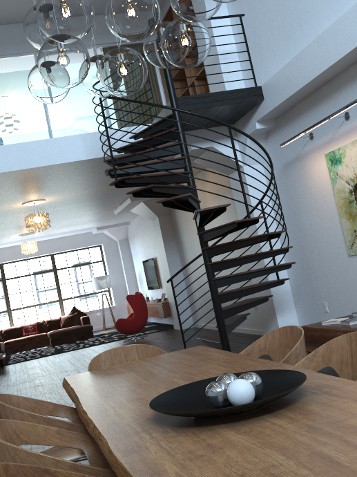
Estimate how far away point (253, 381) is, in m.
2.240
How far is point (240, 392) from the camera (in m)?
2.151
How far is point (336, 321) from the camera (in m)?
6.226
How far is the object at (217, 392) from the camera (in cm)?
227.1
